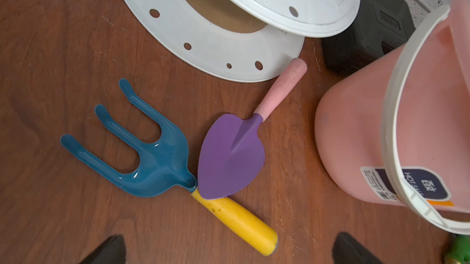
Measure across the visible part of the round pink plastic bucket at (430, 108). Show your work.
Physical span ≈ 17.8 cm
Edges: (430, 13), (430, 222)
Apparent span = 222 − 13 = 209 px
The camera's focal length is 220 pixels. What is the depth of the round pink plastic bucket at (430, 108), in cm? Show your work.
Depth = focal length × physical span ÷ apparent span = 220 × 17.8 ÷ 209 = 18.7 cm
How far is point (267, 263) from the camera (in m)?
0.233
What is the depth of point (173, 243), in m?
0.194
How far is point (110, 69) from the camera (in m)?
0.205
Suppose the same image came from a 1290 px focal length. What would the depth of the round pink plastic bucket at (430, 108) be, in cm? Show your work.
Depth = focal length × physical span ÷ apparent span = 1290 × 17.8 ÷ 209 = 109.9 cm
